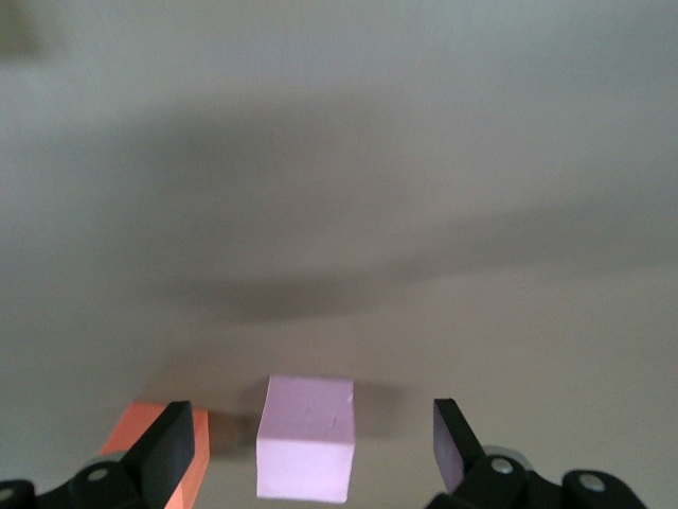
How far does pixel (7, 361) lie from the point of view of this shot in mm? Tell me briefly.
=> About 310 mm from the camera.
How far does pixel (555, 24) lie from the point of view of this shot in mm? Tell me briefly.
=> About 200 mm from the camera.
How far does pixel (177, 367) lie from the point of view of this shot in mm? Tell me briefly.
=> About 308 mm from the camera.
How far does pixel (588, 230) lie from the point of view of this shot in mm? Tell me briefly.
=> About 249 mm from the camera.
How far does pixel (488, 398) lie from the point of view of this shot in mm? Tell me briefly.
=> About 314 mm from the camera.
